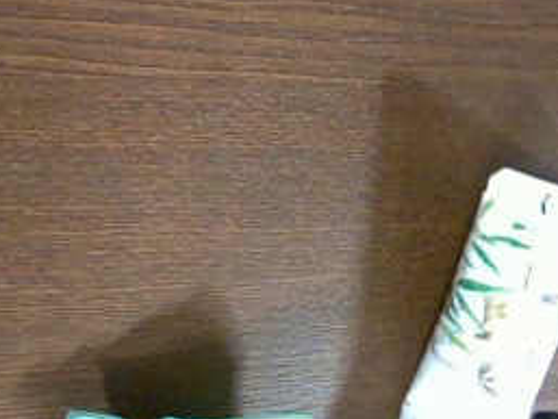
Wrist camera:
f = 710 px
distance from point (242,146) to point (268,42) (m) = 0.037
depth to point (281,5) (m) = 0.248
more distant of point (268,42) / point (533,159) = point (533,159)
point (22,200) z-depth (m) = 0.231
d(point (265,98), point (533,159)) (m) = 0.111
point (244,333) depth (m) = 0.264
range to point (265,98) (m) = 0.252
